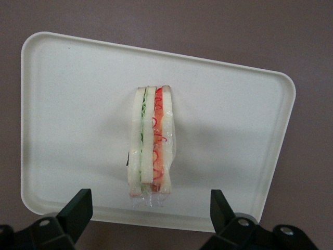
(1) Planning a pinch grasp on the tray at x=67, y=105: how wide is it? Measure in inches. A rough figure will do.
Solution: 11 inches
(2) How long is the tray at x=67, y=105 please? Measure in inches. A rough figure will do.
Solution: 15 inches
